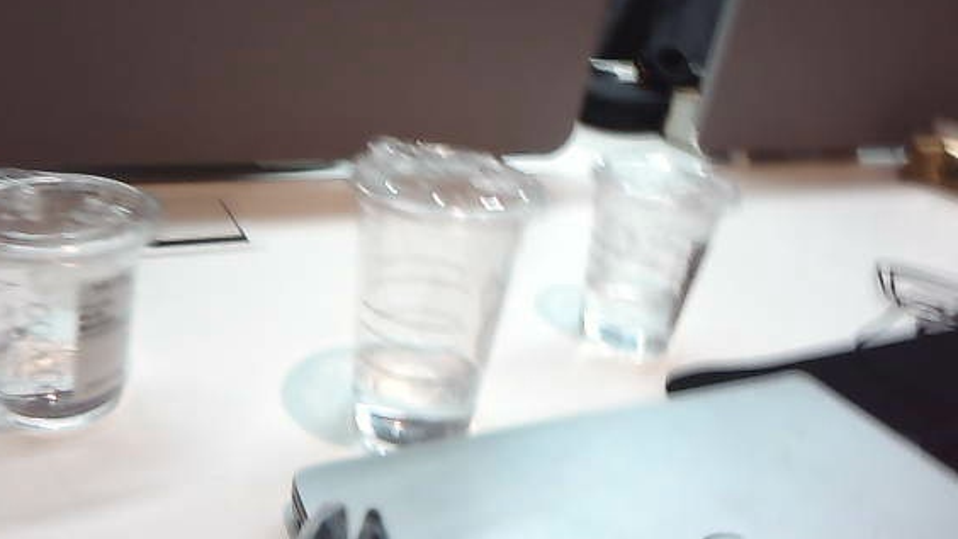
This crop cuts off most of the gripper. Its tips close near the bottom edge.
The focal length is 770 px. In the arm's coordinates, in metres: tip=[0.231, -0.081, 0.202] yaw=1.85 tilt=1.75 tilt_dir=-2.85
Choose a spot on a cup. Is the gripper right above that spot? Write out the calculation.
Cup: pixel (50, 242)
Going straight down, the gripper lands: below the image
Offset right in the image ≈ -0.150 m
Offset up in the image ≈ 0.236 m
Image right, in the arm's axes = (cos(yaw), sin(yaw)) = (cos(1.85), sin(1.85)) = (-0.276, 0.961)
Image up, in the arm's axes = (-sin(yaw), cos(yaw)) = (-0.961, -0.276)
Move = offset right * image right + offset up * image up = -0.150 * (-0.276, 0.961) + 0.236 * (-0.961, -0.276) = (-0.185, -0.209) m
New position = tip + move = (0.231, -0.081) + (-0.185, -0.209) = (0.046, -0.290) m
Distance to move = sqrt((-0.185)^2 + (-0.209)^2) = 0.279 m
Lined up (within 0.02 m)? 0.279 >= 0.02, so no
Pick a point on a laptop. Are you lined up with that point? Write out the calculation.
Laptop: pixel (741, 507)
Going straight down, the gripper lands: below the image
Offset right in the image ≈ 0.171 m
Offset up in the image ≈ 0.226 m
Image right, in the arm's axes = (cos(yaw), sin(yaw)) = (cos(1.85), sin(1.85)) = (-0.276, 0.961)
Image up, in the arm's axes = (-sin(yaw), cos(yaw)) = (-0.961, -0.276)
Move = offset right * image right + offset up * image up = 0.171 * (-0.276, 0.961) + 0.226 * (-0.961, -0.276) = (-0.264, 0.102) m
New position = tip + move = (0.231, -0.081) + (-0.264, 0.102) = (-0.033, 0.021) m
Distance to move = sqrt((-0.264)^2 + 0.102^2) = 0.283 m
Lined up (within 0.02 m)? 0.283 >= 0.02, so no
